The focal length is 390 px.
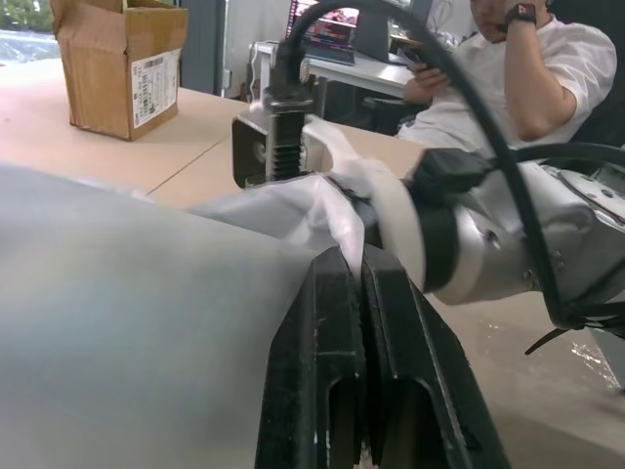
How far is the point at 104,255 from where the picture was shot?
0.081 m

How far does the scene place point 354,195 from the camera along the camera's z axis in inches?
4.94

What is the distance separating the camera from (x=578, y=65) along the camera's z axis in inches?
33.53

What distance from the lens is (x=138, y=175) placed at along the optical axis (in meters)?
0.396

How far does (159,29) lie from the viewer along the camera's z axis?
42.5 centimetres

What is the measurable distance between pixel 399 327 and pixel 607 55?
3.608 feet

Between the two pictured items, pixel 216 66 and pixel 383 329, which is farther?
pixel 216 66

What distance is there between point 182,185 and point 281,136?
279 millimetres

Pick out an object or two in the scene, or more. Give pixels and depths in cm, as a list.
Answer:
- person [509,89]: 86.9 cm

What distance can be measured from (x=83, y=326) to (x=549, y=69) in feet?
3.437

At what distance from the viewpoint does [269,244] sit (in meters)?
0.102

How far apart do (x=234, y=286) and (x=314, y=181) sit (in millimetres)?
45

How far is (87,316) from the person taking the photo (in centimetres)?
7.3

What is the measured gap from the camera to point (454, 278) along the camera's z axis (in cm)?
16.3

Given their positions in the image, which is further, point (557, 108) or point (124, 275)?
point (557, 108)

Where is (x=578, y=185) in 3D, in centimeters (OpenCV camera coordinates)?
(12.1, -2.4, 17.7)

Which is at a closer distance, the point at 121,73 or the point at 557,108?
the point at 121,73

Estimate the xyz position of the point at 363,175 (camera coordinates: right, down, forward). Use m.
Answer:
(0.016, -0.022, 0.135)
